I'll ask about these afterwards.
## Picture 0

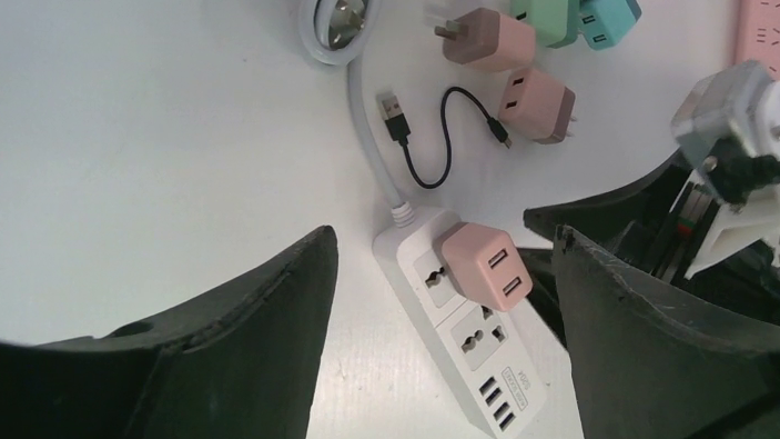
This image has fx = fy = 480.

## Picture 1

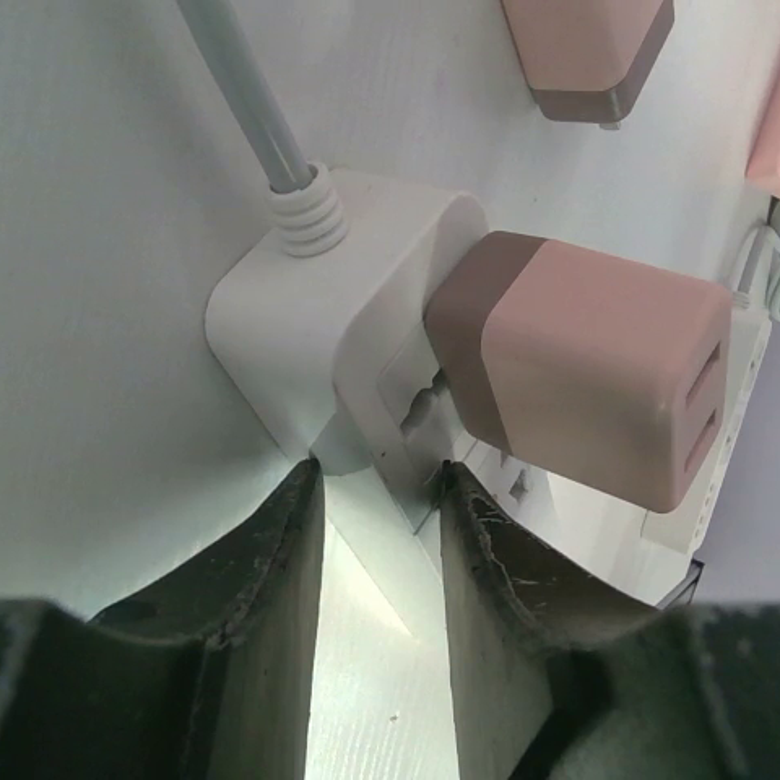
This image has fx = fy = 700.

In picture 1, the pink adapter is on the right.
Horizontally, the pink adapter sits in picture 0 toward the right.
